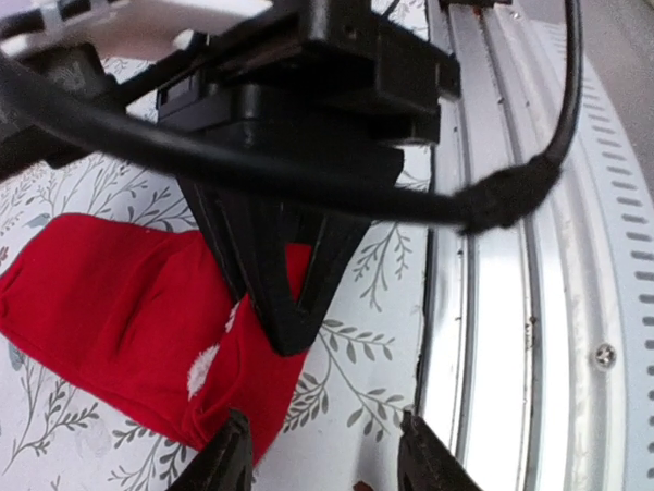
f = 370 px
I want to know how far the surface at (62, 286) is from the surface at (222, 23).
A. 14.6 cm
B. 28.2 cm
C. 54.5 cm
A.
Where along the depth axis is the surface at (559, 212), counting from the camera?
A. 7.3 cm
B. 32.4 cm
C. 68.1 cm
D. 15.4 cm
D.
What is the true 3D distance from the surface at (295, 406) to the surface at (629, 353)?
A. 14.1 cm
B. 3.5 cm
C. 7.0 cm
A.
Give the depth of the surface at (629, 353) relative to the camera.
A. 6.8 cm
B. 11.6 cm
B.
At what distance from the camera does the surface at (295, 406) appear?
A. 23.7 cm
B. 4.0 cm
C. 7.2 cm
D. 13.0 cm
D.
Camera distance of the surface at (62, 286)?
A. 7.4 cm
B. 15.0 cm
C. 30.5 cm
B.
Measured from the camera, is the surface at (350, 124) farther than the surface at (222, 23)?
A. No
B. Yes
B.
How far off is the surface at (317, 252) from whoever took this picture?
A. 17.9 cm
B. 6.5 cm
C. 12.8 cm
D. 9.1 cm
C.
